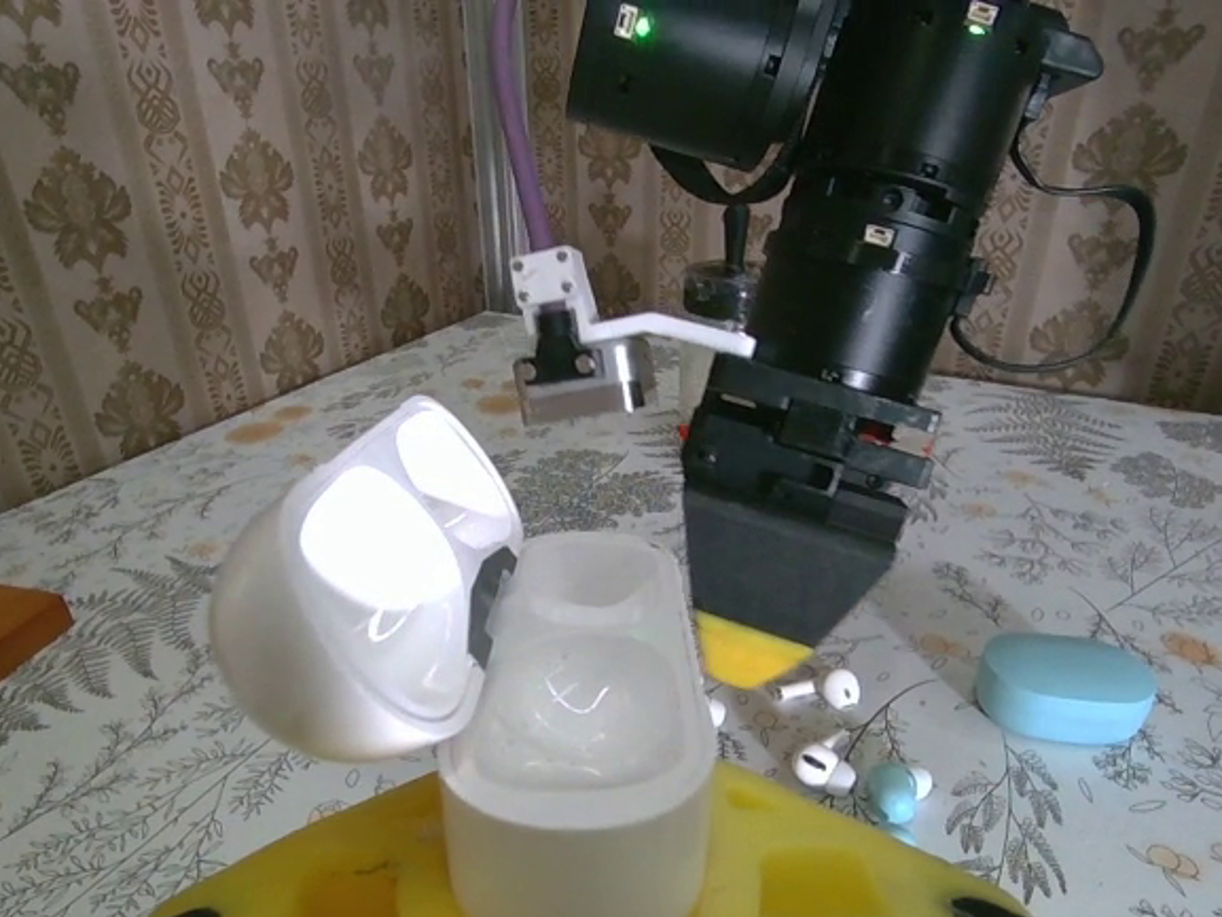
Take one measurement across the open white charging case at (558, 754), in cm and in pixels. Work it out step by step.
True size ≈ 4.3 cm
Endpoints: (321, 469), (689, 911)
Apparent size = √((689 - 321)² + (911 - 469)²) = 575 px
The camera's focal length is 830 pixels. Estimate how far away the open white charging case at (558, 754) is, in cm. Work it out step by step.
Depth = focal length × true size / apparent size = 830 × 4.3 / 575 = 6.2 cm
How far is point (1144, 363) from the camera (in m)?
0.629
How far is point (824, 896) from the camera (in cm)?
6.9
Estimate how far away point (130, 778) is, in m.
0.308
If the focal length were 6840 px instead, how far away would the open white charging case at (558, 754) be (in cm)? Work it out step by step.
Depth = focal length × true size / apparent size = 6840 × 4.3 / 575 = 51.2 cm
